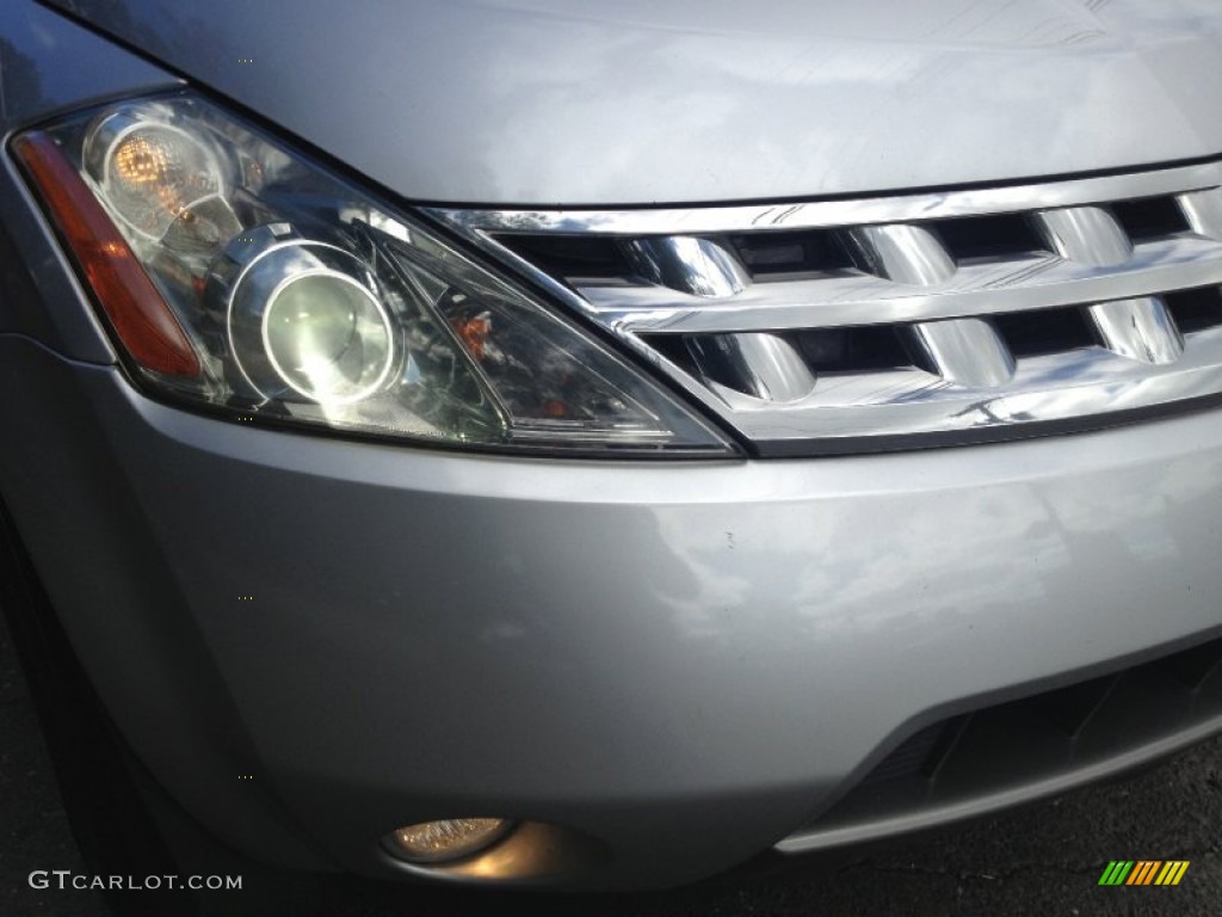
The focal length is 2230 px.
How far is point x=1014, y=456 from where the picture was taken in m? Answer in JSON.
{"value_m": 1.56}

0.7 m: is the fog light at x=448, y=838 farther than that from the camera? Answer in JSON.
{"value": true}

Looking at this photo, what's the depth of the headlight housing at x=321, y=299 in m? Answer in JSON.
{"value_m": 1.53}

